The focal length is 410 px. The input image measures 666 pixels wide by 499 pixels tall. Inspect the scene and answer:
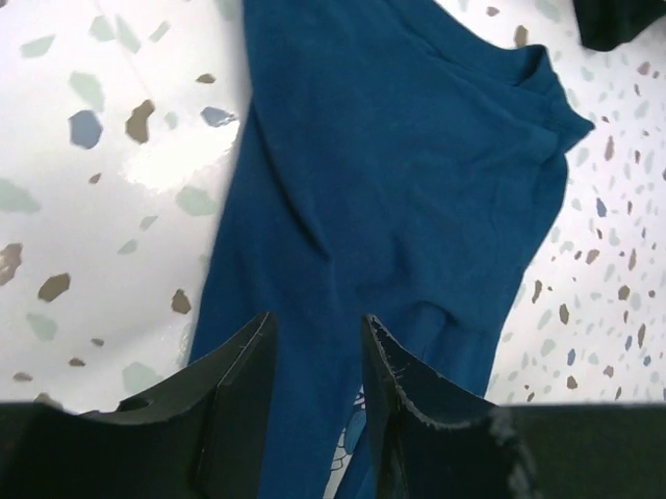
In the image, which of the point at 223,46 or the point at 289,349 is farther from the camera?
the point at 289,349

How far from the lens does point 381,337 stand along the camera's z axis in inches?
4.51

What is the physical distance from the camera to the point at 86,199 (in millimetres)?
173

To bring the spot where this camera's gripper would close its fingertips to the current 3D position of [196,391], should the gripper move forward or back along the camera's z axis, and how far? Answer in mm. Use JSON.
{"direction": "back", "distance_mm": 70}

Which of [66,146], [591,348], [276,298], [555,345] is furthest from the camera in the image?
[591,348]

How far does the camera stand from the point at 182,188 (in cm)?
19.2

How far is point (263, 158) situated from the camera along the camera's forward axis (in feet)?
0.666

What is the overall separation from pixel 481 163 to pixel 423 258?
8.1 centimetres

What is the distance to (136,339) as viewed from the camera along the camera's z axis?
7.45 inches

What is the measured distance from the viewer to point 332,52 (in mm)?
213

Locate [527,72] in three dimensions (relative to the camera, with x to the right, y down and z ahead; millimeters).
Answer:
(134, -129, 287)

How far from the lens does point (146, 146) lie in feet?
0.599

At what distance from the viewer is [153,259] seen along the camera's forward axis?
0.620 feet

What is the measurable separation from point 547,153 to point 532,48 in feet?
0.249

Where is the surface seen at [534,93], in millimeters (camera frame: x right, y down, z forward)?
(138, -114, 285)

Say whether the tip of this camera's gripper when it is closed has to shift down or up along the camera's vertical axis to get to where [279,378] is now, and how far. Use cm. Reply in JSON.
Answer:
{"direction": "down", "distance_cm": 4.5}

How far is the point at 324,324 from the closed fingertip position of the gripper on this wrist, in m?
0.085

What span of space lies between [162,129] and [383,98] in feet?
0.395

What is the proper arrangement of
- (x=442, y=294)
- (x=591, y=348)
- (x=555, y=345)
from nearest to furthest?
1. (x=442, y=294)
2. (x=555, y=345)
3. (x=591, y=348)

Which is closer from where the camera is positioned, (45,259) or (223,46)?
(45,259)

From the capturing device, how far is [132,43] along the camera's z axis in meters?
0.175

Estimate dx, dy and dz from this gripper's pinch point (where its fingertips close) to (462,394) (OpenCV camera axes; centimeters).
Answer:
(3.1, 0.3, -7.2)

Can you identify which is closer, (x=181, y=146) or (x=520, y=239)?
(x=181, y=146)

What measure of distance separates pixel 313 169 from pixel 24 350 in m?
0.151

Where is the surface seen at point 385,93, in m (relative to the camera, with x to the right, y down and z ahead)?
(0.026, -0.092, 0.232)

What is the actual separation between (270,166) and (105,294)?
97 millimetres

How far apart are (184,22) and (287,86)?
0.176 feet
